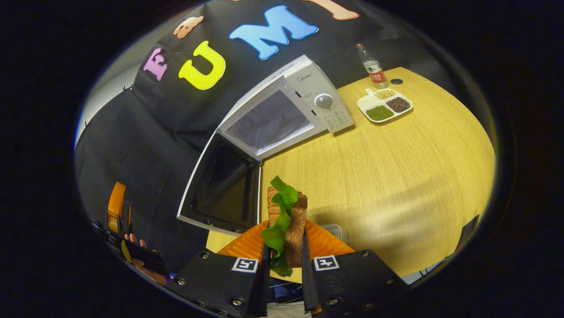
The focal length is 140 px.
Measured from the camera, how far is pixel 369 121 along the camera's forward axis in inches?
13.08

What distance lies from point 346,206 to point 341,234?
83 millimetres

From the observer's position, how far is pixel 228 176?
0.395m

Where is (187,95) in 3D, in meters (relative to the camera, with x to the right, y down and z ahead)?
(-0.591, -0.466, 0.634)

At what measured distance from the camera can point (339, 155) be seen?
1.147ft

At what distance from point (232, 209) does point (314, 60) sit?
69.3 centimetres

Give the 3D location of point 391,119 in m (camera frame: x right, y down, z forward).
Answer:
(0.291, -0.130, 0.282)

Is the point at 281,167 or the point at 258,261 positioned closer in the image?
the point at 258,261

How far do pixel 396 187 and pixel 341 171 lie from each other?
14.2cm

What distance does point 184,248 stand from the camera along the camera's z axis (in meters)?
0.706

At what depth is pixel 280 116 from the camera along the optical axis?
457mm

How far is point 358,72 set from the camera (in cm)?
44.1

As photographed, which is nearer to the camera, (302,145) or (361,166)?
(361,166)

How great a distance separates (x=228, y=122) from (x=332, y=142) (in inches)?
12.93

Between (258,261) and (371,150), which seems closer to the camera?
(258,261)

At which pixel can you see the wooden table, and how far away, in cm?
(396, 185), 21.2 cm

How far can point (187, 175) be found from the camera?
1.077m

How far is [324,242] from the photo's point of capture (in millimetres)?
91
